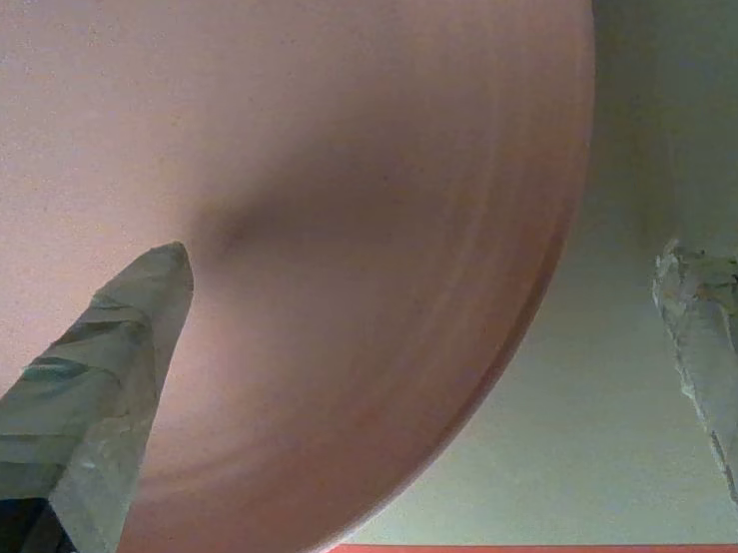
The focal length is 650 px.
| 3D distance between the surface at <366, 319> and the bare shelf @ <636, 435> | 0.063 meters |
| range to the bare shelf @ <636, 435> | 0.135 meters |
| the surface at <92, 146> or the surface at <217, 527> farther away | the surface at <92, 146> |
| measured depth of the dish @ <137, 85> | 0.148 meters |
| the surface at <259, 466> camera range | 0.130 meters |
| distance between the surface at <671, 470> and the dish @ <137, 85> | 0.145 meters |
